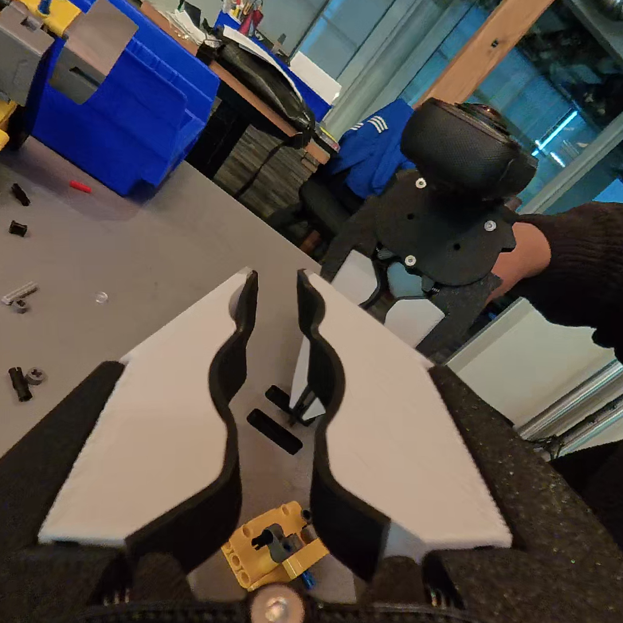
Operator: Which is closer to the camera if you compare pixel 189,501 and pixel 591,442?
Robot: Pixel 189,501 is the nearer one.
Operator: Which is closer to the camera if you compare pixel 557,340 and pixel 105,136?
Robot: Pixel 105,136 is the nearer one.
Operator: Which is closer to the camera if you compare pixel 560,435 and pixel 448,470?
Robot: Pixel 448,470 is the nearer one.
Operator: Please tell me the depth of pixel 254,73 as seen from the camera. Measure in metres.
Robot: The depth is 1.45 m.
